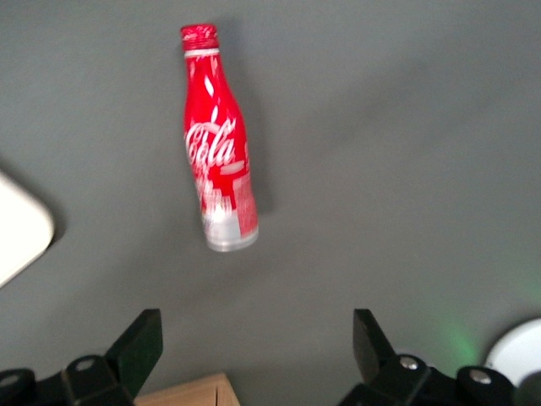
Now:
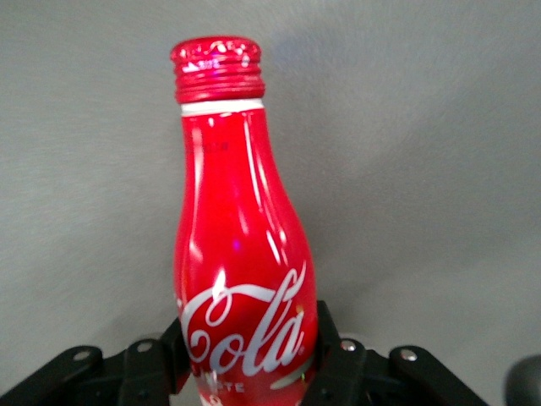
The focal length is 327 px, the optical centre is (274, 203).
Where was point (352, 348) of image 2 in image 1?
on the gripper
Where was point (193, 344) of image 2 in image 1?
on the gripper
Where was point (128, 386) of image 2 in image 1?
on the gripper
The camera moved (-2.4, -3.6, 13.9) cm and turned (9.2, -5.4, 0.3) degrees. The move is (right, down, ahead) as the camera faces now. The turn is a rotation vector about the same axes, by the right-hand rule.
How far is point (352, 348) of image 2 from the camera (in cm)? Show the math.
Same point in image 1: it moves with the camera, so can't triangulate
Estimated depth ≈ 10.4 cm
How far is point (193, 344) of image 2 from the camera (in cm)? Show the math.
Same point in image 1: it moves with the camera, so can't triangulate
Estimated depth ≈ 10.7 cm
